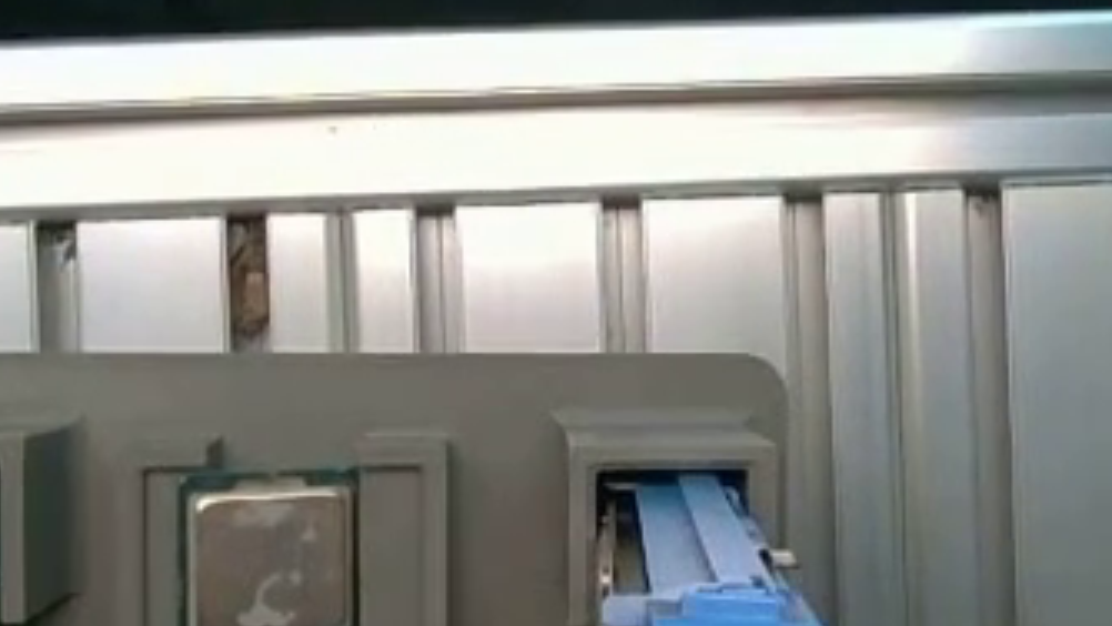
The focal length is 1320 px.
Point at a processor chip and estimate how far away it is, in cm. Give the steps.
Location: (268, 541)
Opposite edges: (184, 567), (351, 567)
Size in pixels = 351 - 184 = 167 px
Physical size ≈ 3.3 cm
Depth = focal length * physical size / size in pixels = 1320 * 3.3 / 167 = 26.1 cm
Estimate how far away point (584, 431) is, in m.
0.25
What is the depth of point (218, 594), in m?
0.26
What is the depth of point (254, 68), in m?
0.28
